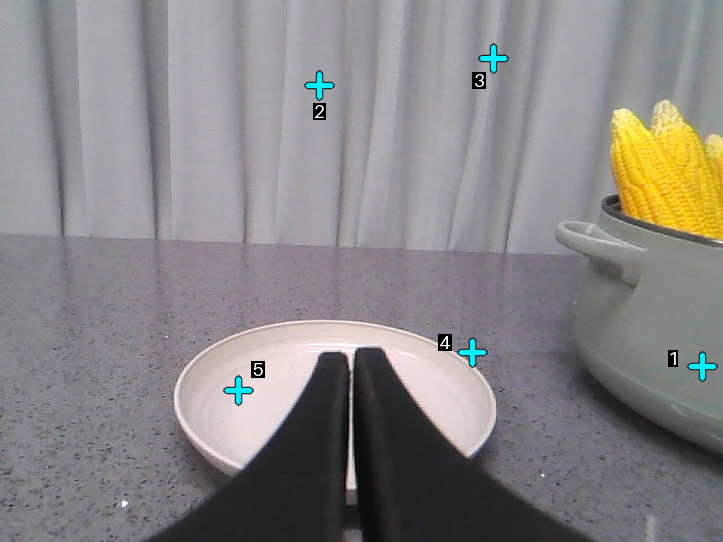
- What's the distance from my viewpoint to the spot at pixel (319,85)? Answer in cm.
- Roughly 72.7cm
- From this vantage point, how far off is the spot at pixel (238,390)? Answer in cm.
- Roughly 37.6cm
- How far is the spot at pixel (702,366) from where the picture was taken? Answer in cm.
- Roughly 32.0cm
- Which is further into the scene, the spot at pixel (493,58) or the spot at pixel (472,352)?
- The spot at pixel (493,58)
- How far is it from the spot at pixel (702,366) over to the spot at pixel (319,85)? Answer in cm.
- Roughly 54.8cm
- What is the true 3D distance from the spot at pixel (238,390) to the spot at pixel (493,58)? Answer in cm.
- Roughly 54.2cm
